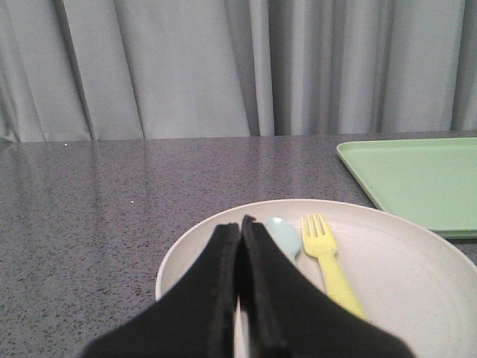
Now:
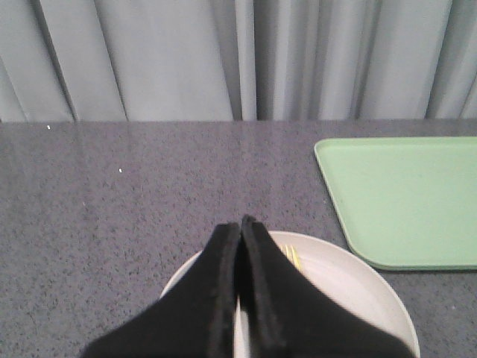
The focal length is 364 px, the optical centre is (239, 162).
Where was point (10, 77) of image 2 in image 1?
[33, 96]
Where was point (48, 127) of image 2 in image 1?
[66, 144]
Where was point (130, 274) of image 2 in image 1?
[138, 247]
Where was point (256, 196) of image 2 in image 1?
[277, 186]
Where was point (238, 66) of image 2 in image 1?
[254, 80]
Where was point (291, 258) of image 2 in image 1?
[320, 227]
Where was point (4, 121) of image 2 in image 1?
[23, 141]
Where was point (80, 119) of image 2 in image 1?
[97, 138]
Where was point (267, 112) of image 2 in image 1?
[285, 128]
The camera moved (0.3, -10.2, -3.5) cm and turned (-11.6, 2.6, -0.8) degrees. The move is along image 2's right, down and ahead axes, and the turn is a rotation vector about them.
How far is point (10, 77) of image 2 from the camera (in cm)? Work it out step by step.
Match in image 1: (33, 96)
Lens distortion: small
Corrected for the turn = (33, 96) rotated by (11.6, -2.6, 0.8) degrees = (-2, 9)
Parallax in y = 9 - 77 = -68 px
Pixels from centre = 9 - 162 = -153 px
Depth = (focal length * move down - pixels from centre * move ahead) / parallax = (364 * (-10.2) - (-153) * (-3.5)) / (-68) = (-3712.8 - 535.5) / (-68) = -4248.3 / (-68) = 62.5 cm
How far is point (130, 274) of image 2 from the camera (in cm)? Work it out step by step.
Match in image 1: (138, 247)
Lens distortion: small
Corrected for the turn = (138, 247) rotated by (11.6, -2.6, 0.8) degrees = (122, 171)
Parallax in y = 171 - 274 = -103 px
Pixels from centre = 171 - 162 = 9 px
Depth = (focal length * move down - pixels from centre * move ahead) / parallax = (364 * (-10.2) - 9 * (-3.5)) / (-103) = (-3712.8 - (-31.5)) / (-103) = -3681.3 / (-103) = 35.7 cm
